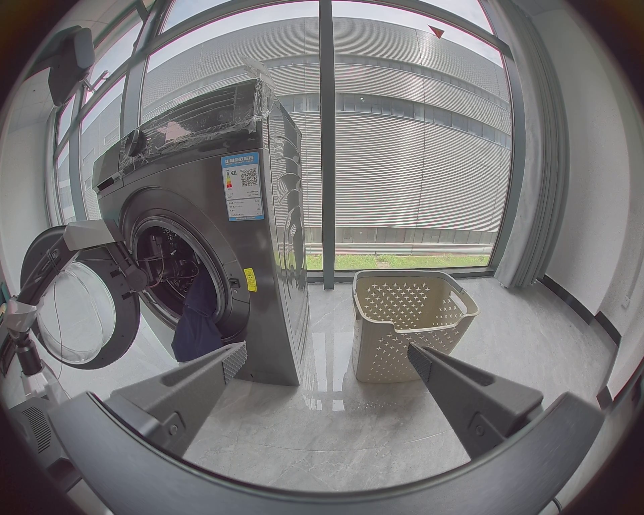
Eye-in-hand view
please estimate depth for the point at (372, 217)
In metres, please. 1.023 metres
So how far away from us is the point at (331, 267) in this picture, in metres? 1.032 metres
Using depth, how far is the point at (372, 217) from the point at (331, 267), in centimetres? 39.4 centimetres
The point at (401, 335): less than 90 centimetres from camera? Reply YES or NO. YES
